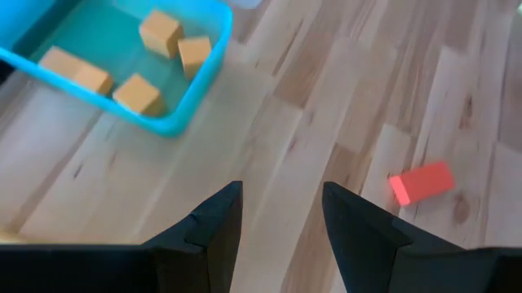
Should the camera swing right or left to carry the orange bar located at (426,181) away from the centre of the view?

Left.

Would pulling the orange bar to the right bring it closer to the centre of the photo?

No.

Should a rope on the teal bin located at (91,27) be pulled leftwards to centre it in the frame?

No.

